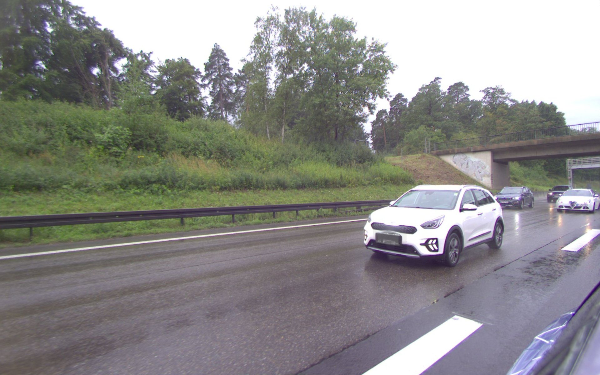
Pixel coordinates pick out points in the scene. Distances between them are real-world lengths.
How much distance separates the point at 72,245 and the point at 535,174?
69543 millimetres

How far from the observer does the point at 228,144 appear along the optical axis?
19.5 meters

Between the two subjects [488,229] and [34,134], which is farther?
[34,134]

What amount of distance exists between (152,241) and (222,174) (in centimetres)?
740

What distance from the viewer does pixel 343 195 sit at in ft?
62.6

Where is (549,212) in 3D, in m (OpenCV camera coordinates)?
(14.42, 1.59, 17.62)

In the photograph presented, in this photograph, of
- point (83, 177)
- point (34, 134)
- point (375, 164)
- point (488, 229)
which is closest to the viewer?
point (488, 229)

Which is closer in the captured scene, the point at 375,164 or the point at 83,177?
the point at 83,177

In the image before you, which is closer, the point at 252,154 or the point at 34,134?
the point at 34,134

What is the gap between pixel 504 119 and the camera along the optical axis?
72899 millimetres

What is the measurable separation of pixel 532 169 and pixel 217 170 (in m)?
63.0

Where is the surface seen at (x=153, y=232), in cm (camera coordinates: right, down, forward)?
(-450, 147, 983)

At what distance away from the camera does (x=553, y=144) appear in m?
31.5

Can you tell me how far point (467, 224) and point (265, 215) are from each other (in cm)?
844

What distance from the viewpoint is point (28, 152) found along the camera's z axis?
1264 centimetres

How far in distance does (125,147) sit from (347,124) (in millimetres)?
17964

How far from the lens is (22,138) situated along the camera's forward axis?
12.3 meters

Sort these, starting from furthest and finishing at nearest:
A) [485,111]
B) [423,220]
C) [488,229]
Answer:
[485,111], [488,229], [423,220]

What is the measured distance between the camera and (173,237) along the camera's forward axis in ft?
33.8

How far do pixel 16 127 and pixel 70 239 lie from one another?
8.14 metres

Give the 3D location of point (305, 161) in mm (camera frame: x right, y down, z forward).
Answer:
(626, -1494, 21542)

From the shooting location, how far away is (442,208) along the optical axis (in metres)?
6.32

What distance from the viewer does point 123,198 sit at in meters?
11.6
